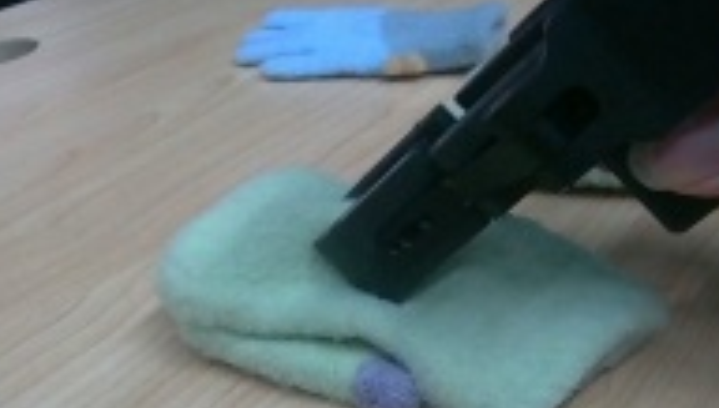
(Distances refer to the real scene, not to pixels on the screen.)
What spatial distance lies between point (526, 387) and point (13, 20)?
47.3cm

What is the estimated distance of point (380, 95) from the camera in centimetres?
36.1

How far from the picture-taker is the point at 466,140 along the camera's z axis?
0.544ft

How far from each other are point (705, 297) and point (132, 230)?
0.18 m

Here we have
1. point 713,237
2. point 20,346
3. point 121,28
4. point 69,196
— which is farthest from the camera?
point 121,28

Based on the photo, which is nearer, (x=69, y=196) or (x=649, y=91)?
(x=649, y=91)

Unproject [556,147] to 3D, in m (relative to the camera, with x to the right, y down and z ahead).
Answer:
(0.036, -0.010, 0.153)

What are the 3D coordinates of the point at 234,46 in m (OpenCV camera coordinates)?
(-0.067, -0.082, 0.440)

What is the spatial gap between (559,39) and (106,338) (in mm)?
143

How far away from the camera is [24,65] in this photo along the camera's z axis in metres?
0.45

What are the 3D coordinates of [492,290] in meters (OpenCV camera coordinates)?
(0.032, 0.021, 0.197)

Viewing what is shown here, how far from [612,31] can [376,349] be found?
87 millimetres

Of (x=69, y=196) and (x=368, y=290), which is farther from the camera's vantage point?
(x=69, y=196)

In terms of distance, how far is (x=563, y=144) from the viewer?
0.502 ft

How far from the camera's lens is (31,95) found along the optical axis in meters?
0.40

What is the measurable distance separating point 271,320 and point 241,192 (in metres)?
0.04

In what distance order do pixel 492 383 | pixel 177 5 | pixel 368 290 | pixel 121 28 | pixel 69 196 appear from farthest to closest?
pixel 177 5, pixel 121 28, pixel 69 196, pixel 368 290, pixel 492 383

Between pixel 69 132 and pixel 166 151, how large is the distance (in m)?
0.06

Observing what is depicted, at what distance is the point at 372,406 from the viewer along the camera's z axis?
0.592 feet

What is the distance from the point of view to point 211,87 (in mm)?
388

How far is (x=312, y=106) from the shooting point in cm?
35.6

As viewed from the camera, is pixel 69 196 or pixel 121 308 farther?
pixel 69 196

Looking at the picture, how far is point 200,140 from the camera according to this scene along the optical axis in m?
0.33
